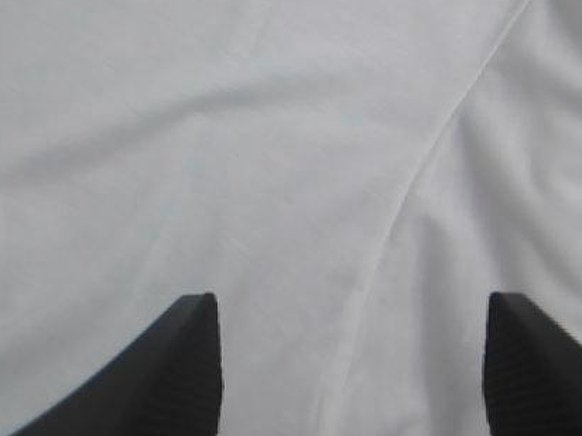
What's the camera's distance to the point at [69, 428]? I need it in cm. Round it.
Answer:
Approximately 8 cm.
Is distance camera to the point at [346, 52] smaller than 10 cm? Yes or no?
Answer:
No.
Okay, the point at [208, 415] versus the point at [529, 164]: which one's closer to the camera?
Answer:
The point at [208, 415].
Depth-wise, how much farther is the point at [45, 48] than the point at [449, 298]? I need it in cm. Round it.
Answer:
Approximately 6 cm.
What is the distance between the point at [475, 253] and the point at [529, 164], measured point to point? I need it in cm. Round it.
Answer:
Approximately 4 cm.
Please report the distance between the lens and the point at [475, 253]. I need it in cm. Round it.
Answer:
Approximately 26 cm.
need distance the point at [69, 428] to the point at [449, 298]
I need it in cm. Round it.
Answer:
Approximately 19 cm.
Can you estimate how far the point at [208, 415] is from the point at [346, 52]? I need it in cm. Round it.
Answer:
Approximately 20 cm.
